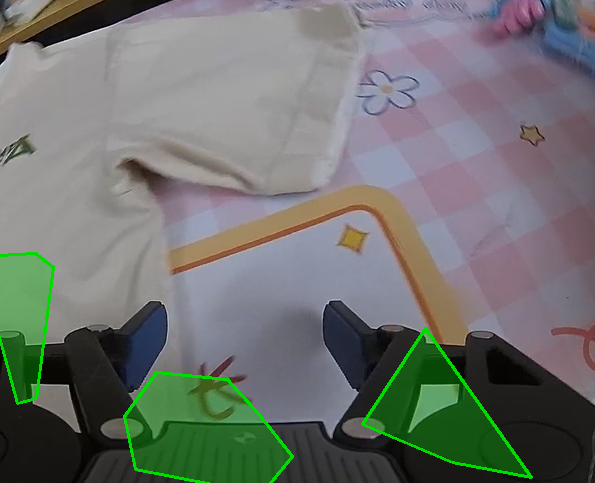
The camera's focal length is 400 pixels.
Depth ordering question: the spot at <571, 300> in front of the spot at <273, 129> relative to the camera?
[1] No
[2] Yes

2

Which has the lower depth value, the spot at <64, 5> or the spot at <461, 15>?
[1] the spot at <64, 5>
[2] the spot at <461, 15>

2

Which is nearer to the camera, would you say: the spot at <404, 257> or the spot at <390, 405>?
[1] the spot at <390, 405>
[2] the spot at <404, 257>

1

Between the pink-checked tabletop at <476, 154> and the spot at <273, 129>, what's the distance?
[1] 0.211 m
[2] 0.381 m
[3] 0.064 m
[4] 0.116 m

4

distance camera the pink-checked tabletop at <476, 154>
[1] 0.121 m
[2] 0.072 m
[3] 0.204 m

3

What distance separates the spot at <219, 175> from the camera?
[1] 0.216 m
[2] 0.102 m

1

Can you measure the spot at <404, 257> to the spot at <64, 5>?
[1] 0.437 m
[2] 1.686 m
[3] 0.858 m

1

